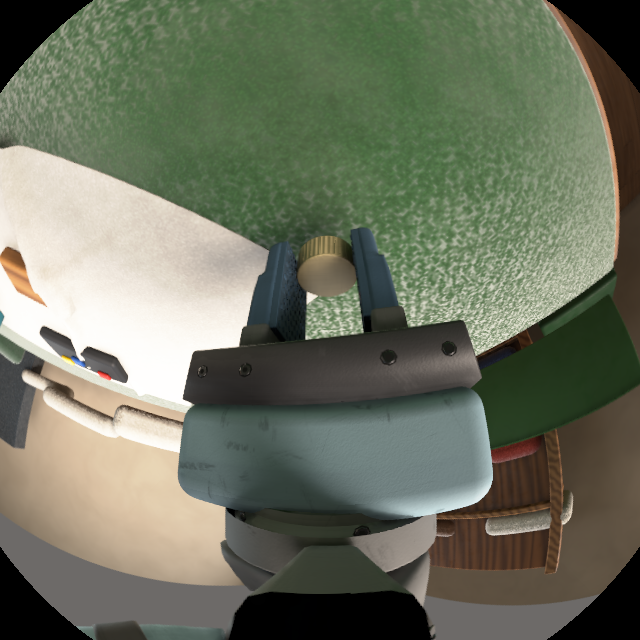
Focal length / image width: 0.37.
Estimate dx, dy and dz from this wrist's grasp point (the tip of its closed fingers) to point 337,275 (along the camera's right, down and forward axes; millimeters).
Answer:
(5, 10, -8)

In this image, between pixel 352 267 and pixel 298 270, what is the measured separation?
2.7 cm

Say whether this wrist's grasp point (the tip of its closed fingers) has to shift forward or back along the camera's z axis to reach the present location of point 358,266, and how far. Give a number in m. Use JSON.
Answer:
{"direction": "back", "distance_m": 0.034}

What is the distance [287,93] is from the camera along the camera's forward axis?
7.4 centimetres

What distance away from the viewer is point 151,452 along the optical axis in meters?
1.469

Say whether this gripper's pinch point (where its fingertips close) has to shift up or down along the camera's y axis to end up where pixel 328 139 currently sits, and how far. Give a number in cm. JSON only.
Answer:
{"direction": "up", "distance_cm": 5.9}

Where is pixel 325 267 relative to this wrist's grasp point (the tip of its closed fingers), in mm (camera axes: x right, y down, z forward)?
(-1, 6, -13)

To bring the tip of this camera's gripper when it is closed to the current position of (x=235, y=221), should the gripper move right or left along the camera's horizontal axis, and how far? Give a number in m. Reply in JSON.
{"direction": "left", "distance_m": 0.058}

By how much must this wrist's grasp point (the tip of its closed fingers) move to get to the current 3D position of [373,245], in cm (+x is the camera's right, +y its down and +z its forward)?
(2.0, 0.0, -2.9)

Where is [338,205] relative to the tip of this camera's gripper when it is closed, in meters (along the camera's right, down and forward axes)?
(0.008, -0.036, 0.003)

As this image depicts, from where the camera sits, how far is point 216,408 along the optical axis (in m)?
0.066

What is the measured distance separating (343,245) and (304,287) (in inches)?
1.22

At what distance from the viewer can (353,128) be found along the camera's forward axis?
0.090 m

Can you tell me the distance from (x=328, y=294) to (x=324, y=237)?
32mm

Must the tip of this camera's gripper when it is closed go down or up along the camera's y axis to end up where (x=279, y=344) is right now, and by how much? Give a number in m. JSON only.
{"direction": "down", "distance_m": 0.040}

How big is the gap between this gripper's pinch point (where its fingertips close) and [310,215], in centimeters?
3.5

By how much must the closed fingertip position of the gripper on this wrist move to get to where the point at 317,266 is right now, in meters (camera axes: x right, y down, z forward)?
(-0.005, 0.006, -0.013)

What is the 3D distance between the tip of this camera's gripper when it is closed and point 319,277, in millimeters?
13

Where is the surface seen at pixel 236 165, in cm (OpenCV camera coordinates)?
(-4.6, -8.5, 10.5)

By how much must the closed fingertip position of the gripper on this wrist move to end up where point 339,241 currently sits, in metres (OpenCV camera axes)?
(0.006, -0.007, -0.012)
